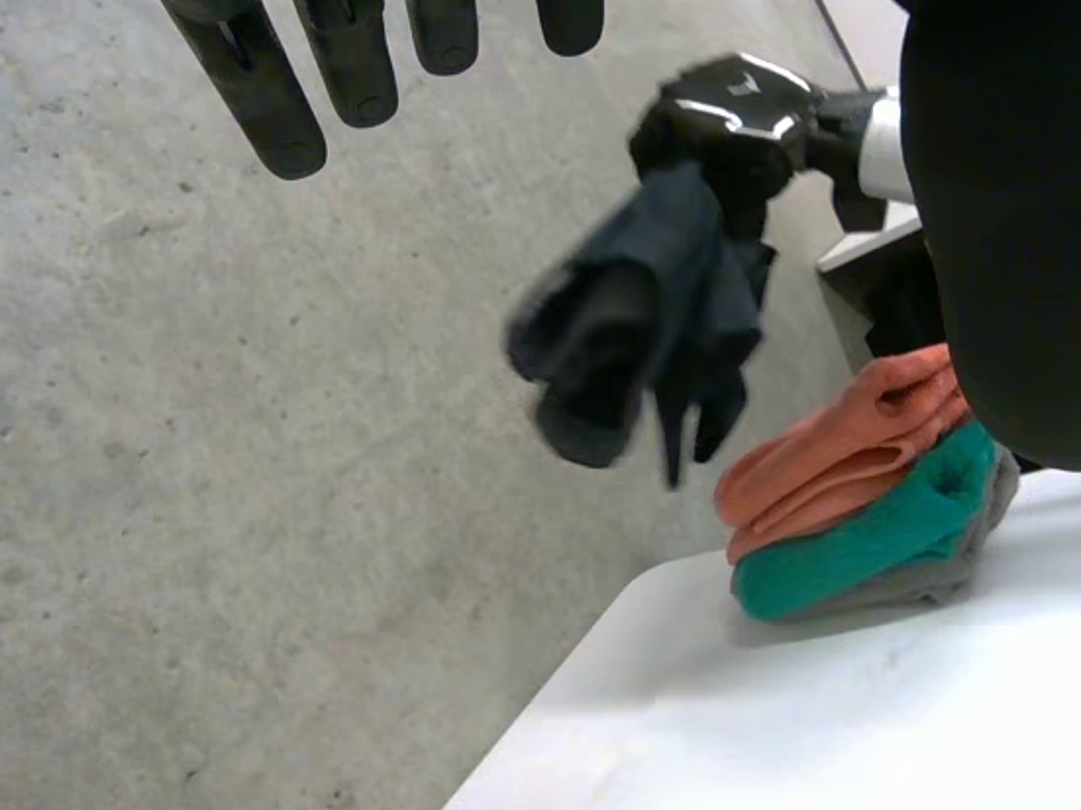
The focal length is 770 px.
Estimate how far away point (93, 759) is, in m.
0.508
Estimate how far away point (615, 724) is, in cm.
64.4
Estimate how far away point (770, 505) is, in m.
0.623
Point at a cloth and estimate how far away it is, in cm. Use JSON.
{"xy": [917, 524], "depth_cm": 53.0}
